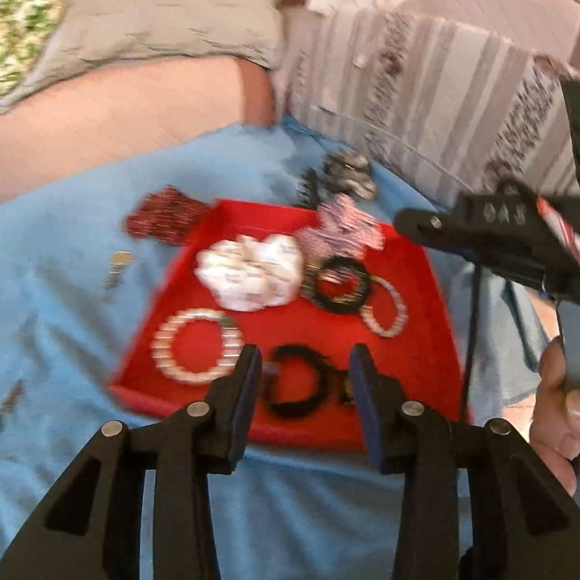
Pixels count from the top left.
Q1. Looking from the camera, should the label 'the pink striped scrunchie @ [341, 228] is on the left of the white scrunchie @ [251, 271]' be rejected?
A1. yes

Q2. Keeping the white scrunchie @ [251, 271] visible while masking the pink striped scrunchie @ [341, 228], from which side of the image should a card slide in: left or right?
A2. right

